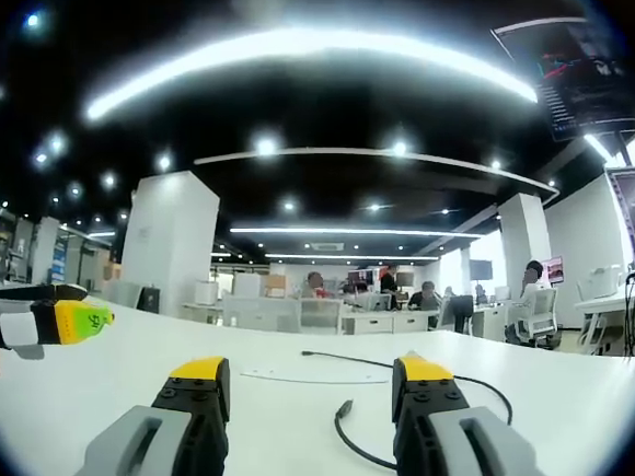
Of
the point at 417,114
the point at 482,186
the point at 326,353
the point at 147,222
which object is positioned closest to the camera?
the point at 326,353

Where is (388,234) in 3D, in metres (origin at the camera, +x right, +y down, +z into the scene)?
(1.672, -0.084, 5.321)

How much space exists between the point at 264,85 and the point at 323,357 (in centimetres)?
242.0

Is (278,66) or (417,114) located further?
(417,114)

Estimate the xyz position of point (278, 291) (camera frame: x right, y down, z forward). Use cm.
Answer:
(-53.3, 73.9, 310.3)

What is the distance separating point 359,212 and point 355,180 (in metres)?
1.28

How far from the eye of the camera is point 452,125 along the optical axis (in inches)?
88.77

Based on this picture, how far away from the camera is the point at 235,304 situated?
3.714ft

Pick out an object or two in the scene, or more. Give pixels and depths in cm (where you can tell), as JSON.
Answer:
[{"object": "thin black data cable", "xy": [360, 452]}, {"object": "white desk", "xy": [568, 408]}, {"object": "flat white strip", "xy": [315, 375], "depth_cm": 41.2}]

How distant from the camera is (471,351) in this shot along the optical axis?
49.6 cm

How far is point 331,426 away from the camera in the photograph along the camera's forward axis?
21.4 cm

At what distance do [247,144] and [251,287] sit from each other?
1897 millimetres

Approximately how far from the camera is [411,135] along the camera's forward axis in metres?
2.57

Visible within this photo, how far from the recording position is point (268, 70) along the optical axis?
5.819 feet

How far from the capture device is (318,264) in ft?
18.46

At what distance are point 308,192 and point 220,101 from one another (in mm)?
2311

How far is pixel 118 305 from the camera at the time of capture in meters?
0.97
